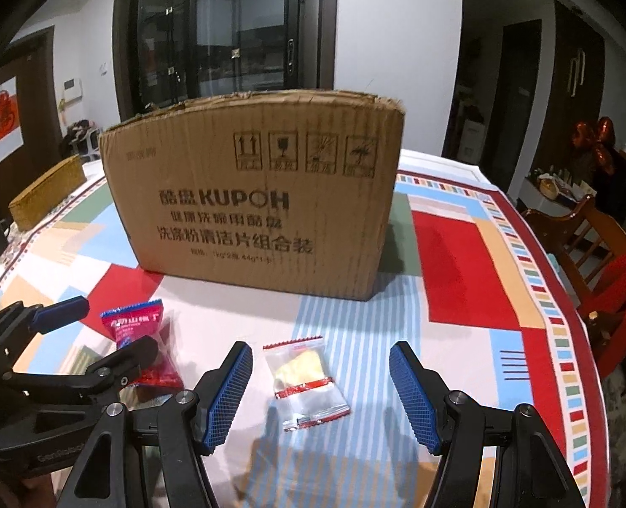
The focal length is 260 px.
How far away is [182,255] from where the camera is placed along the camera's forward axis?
0.684 ft

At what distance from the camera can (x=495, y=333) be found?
18.2 centimetres

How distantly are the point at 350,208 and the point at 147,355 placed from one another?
0.497 ft

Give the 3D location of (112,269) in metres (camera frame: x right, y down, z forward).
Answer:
(-0.242, 0.013, 0.244)

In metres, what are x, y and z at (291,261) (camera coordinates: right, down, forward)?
(-0.016, 0.005, 0.192)

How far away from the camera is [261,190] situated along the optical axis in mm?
157

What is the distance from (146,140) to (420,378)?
21.0cm

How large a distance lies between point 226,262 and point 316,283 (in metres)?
0.076

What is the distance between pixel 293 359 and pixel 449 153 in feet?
11.593

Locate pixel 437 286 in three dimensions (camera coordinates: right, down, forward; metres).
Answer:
(0.119, 0.029, 0.227)

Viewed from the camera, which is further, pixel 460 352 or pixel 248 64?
pixel 248 64

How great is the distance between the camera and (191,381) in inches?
6.11

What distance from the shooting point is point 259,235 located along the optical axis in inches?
7.11

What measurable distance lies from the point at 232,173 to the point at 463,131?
3.489 metres

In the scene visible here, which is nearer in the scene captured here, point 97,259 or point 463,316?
point 463,316

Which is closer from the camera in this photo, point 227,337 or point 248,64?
point 227,337

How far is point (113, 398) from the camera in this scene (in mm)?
76

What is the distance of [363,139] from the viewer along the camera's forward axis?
127 millimetres

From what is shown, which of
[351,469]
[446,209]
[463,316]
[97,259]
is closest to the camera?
[351,469]

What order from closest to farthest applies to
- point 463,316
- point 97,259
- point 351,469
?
point 351,469
point 463,316
point 97,259

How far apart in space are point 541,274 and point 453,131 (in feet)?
10.870

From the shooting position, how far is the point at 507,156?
2.086 m

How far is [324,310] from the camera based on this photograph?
206 mm
